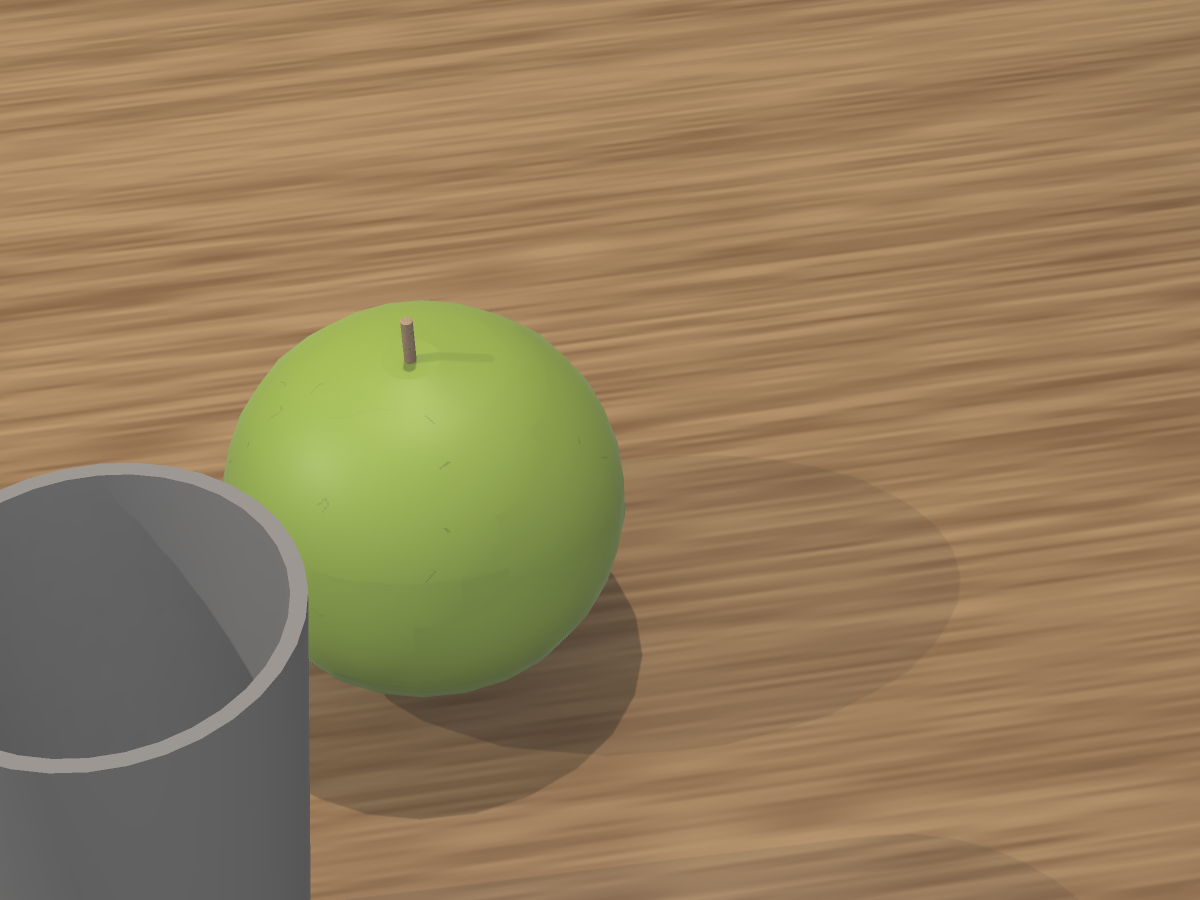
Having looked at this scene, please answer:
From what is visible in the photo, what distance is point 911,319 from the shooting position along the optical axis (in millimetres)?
727

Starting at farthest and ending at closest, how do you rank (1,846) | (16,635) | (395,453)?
(395,453), (16,635), (1,846)

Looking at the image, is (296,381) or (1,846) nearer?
(1,846)

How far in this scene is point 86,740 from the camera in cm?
56.3

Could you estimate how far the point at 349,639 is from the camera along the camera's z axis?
1.981ft

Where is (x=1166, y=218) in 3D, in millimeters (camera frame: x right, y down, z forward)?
(140, -57, 751)

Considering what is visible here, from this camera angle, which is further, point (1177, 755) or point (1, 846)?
point (1177, 755)

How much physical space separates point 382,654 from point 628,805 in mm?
60

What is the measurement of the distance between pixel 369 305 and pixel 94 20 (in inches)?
5.83

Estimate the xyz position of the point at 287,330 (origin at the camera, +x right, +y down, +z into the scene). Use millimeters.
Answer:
(-75, -29, 731)

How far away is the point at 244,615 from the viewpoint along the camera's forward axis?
1.766 ft

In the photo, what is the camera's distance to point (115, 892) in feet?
1.656

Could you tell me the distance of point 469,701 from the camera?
642mm

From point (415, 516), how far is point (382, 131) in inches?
8.67

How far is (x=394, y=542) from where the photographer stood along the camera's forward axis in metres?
0.591

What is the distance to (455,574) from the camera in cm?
59.3

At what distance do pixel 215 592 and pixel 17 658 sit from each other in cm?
3.8

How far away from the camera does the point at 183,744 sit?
0.483 meters

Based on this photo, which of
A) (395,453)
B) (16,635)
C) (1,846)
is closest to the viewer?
(1,846)

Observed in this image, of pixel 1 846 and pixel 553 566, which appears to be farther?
pixel 553 566

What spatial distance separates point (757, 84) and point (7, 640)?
0.324 meters

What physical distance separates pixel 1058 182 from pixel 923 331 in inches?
2.66

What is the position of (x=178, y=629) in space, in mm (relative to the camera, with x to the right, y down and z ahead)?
(-76, 33, 550)
